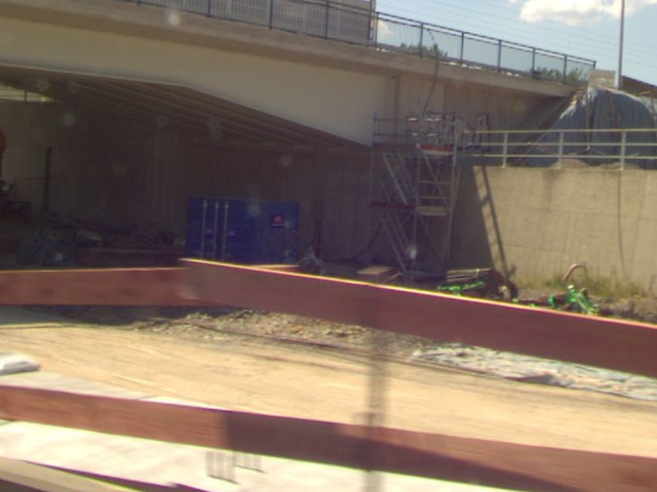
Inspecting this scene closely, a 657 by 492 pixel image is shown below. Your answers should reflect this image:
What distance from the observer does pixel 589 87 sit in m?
41.0

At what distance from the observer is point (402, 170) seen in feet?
106

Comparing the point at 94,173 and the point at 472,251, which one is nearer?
the point at 472,251

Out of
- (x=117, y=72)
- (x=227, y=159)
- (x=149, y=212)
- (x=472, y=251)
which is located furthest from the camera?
(x=149, y=212)

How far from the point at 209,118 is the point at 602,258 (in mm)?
14694

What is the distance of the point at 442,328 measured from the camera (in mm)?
20075

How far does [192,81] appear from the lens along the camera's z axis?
29.0 m

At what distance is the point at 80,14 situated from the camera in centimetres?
2471

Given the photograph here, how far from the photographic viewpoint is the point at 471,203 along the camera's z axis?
107 feet

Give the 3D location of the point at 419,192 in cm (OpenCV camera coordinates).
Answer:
(339, -194, 3447)

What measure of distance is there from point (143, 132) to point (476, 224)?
665 inches

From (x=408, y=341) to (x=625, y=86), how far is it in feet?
90.8

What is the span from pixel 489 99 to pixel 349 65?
26.5ft

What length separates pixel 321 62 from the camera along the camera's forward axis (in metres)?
31.5

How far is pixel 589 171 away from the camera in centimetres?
3245

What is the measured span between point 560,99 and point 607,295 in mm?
15208

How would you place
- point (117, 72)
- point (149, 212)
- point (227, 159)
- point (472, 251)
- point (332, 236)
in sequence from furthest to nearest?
point (149, 212)
point (227, 159)
point (332, 236)
point (472, 251)
point (117, 72)

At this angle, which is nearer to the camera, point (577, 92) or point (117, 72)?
point (117, 72)

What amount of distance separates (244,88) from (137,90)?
3.97 m

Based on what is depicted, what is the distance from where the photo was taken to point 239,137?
38.5 metres

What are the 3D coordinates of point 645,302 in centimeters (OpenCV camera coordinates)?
(900, 155, 2636)

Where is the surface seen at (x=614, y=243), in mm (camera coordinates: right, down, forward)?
(8628, -72, 27925)
